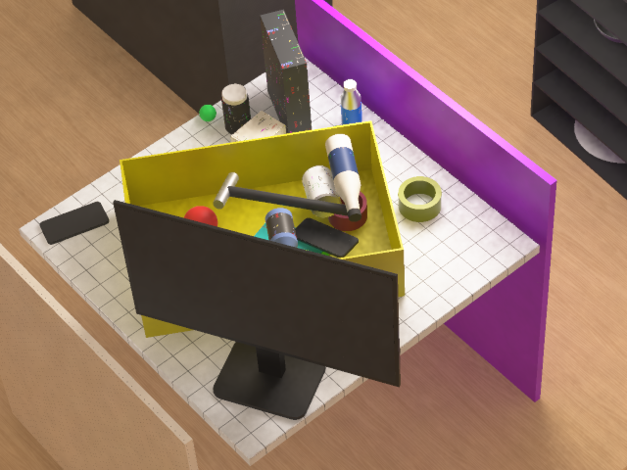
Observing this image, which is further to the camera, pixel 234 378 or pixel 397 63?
pixel 397 63

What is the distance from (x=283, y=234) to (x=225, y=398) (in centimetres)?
39.0

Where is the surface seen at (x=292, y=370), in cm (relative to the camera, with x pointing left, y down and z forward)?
(4.7, 30.2, 405.7)

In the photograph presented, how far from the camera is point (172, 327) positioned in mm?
4136

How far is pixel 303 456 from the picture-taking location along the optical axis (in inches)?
184.81

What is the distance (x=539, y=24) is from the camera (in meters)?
5.123

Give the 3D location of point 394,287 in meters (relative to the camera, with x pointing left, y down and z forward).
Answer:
(-0.160, 0.104, 3.618)

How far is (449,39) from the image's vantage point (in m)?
5.633

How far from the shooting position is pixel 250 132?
4.452 metres

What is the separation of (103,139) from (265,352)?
1.633 meters

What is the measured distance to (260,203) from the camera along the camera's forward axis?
4.384m

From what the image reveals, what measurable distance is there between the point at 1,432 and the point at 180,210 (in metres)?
0.867

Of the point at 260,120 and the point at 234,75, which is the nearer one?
the point at 260,120

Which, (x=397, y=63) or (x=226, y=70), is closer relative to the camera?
(x=397, y=63)

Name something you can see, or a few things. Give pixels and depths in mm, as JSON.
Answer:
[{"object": "hammer", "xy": [272, 198], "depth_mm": 4231}, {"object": "phone", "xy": [325, 238], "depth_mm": 4203}]

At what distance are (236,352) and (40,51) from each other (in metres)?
1.928

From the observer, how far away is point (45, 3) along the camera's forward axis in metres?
5.833

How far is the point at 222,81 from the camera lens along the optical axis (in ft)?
17.090
